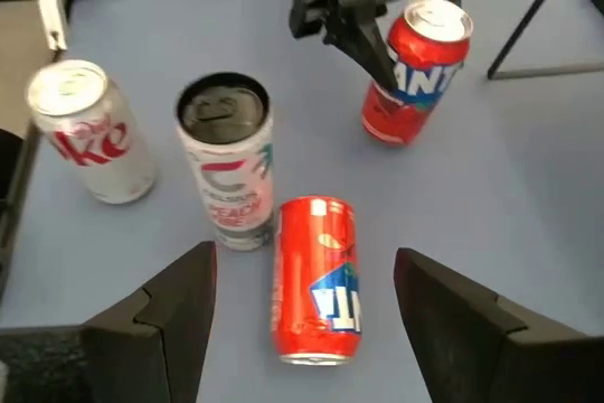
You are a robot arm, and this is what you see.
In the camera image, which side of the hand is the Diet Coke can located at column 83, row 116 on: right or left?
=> Left.
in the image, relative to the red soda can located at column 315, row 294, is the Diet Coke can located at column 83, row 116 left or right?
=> Left.
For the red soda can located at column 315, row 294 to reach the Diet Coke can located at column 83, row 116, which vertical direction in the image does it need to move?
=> Up.
